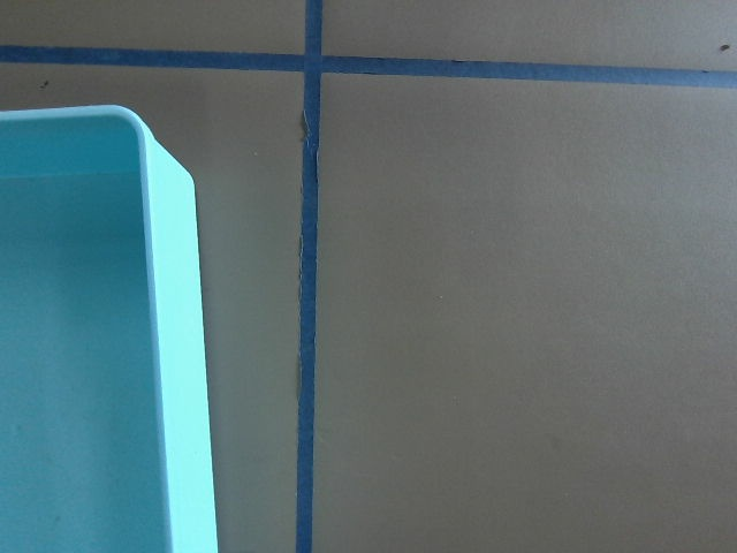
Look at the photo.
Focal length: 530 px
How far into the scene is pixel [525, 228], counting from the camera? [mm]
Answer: 345 mm
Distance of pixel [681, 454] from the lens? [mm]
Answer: 358 mm
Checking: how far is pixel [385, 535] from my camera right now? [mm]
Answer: 349 mm
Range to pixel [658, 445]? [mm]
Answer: 357 mm
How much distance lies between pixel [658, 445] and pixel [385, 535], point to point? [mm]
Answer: 193 mm
